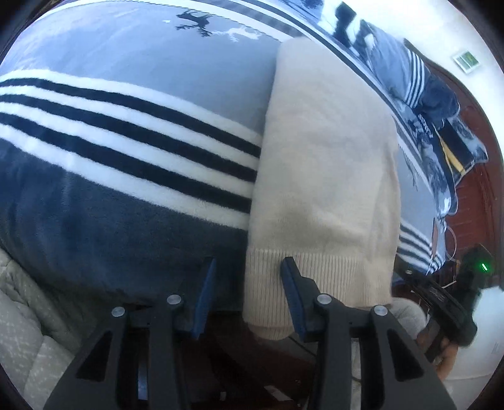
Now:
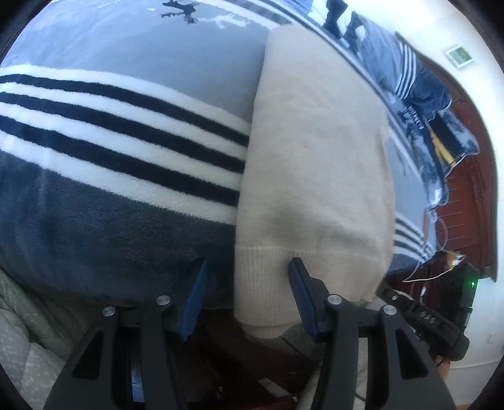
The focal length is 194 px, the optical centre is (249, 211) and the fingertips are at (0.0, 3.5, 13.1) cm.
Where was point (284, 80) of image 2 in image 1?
[294, 93]
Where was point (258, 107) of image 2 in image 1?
[269, 119]
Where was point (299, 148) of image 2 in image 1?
[308, 158]
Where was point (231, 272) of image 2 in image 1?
[243, 274]
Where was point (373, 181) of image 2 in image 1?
[379, 190]
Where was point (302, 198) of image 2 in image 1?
[309, 205]
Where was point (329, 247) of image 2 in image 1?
[332, 252]
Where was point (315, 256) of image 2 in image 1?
[318, 260]
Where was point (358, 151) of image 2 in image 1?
[365, 161]
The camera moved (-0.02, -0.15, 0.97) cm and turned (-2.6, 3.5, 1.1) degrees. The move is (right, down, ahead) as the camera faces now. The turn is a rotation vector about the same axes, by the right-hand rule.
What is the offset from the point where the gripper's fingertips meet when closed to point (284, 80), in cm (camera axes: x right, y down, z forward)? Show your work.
Same point in image 1: (294, 93)
Lens distortion: too large to triangulate
Estimated depth: about 14.2 cm
Right of the camera: about 3.1 cm
Down from the camera: about -11.6 cm
From the fingertips = (right, down, depth) - fingertips = (3.1, -11.6, 14.2) - (0.0, 3.5, 13.1) = (3.1, -15.1, 1.1) cm
Between the fingers? no
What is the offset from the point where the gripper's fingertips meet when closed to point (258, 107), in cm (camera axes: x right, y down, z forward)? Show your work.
Same point in image 1: (269, 119)
Lens distortion: too large to triangulate
Estimated depth: about 13.3 cm
Right of the camera: about 0.7 cm
Down from the camera: about -7.9 cm
From the fingertips = (right, down, depth) - fingertips = (0.7, -7.9, 13.3) - (0.0, 3.5, 13.1) = (0.7, -11.4, 0.2) cm
Between the fingers? no
